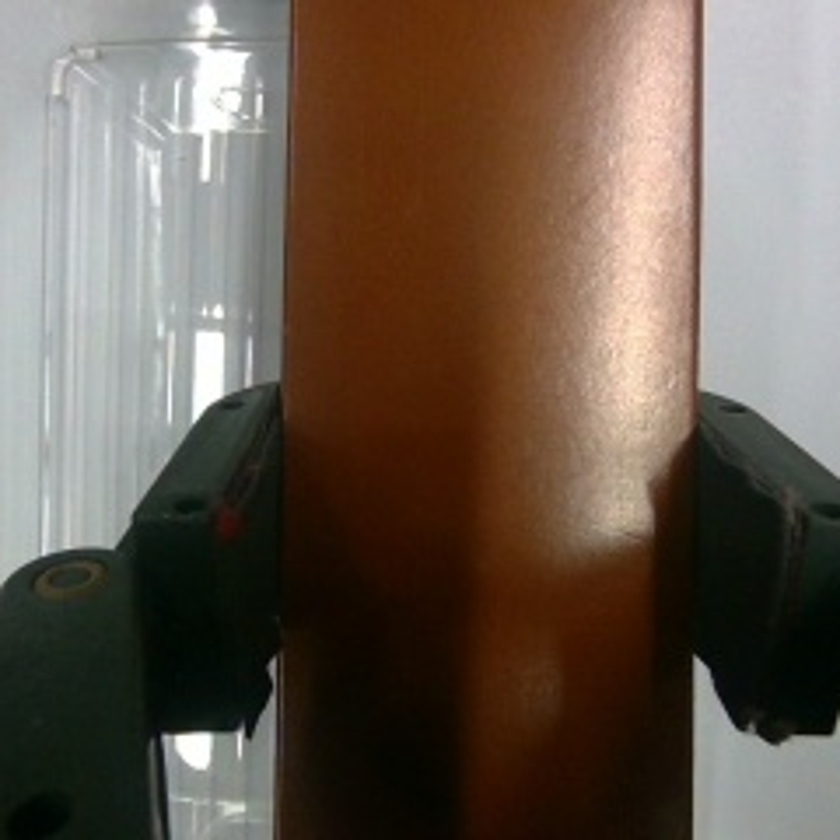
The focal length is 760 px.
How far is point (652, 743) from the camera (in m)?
0.088
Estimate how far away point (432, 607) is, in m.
0.087
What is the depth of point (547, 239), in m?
0.086
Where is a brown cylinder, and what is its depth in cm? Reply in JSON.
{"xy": [491, 281], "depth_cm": 8.6}
